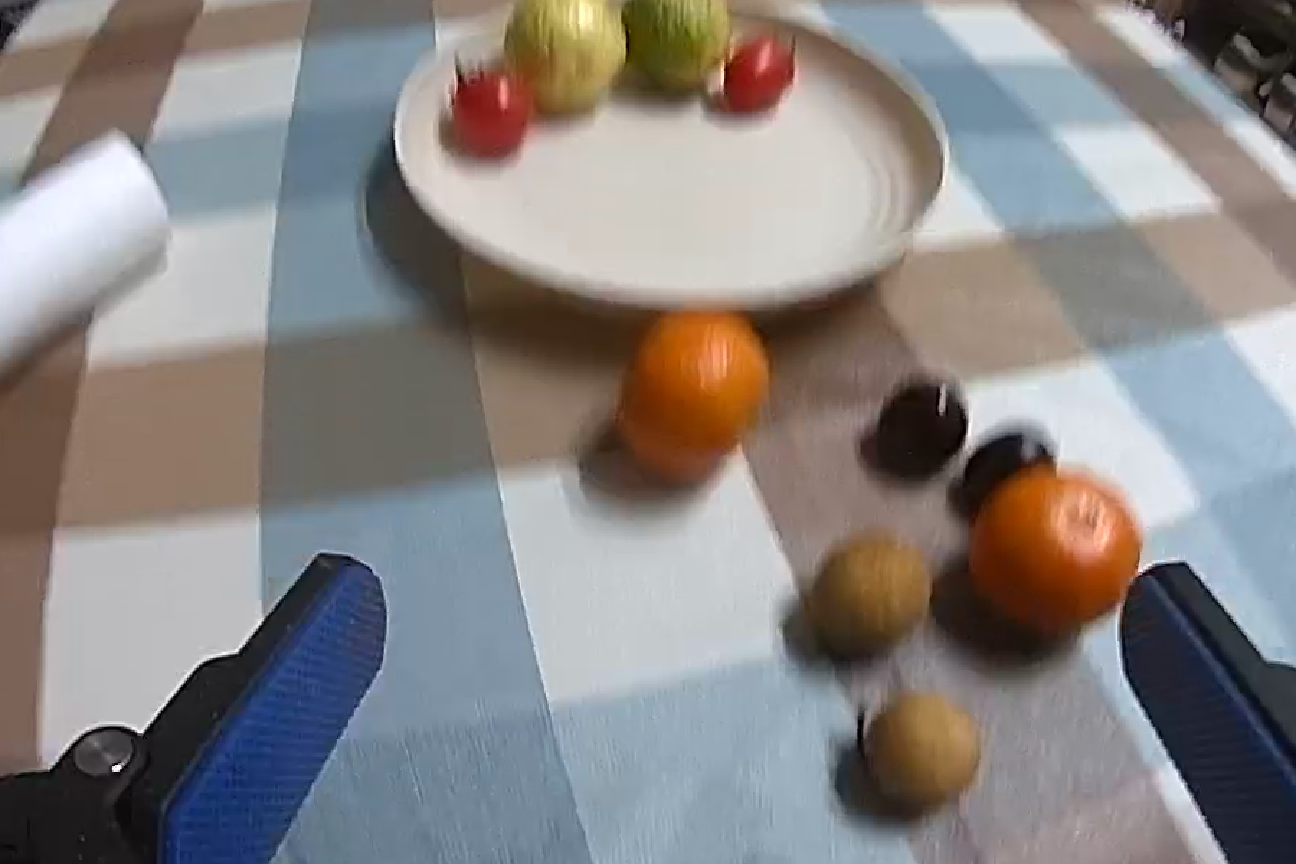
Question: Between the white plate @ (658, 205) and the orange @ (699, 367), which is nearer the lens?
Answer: orange

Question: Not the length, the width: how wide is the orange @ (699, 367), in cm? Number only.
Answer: 3.2

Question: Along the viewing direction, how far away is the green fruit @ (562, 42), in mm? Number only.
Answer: 312

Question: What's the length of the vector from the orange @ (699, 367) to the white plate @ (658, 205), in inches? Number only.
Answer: 4.4

